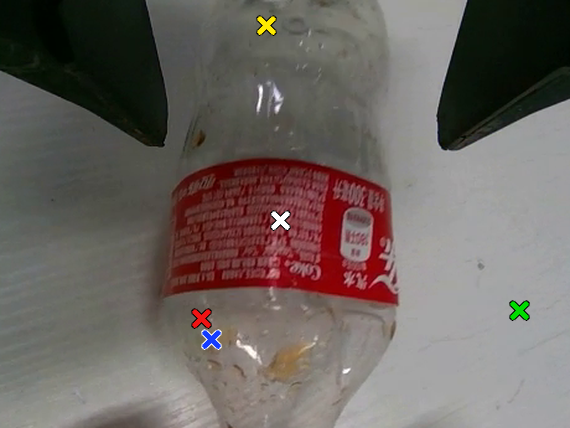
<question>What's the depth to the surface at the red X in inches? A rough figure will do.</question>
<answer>5in</answer>
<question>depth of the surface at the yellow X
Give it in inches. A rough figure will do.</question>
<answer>5in</answer>
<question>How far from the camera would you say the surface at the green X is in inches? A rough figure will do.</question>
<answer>7in</answer>
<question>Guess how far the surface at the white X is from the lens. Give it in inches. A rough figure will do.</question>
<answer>4in</answer>
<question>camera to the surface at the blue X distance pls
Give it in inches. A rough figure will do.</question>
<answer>4in</answer>
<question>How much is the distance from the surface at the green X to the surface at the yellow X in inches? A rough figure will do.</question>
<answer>5in</answer>
